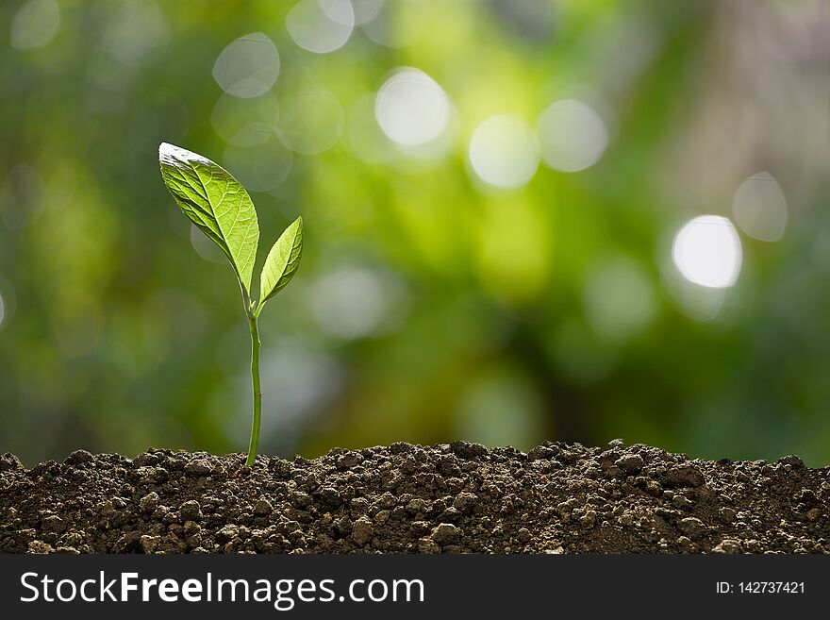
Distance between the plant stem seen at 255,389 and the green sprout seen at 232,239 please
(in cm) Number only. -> 4.6
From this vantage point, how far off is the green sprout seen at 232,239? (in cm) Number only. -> 38.7
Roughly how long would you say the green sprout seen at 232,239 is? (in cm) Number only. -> 9.6
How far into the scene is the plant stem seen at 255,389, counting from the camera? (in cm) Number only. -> 39.0
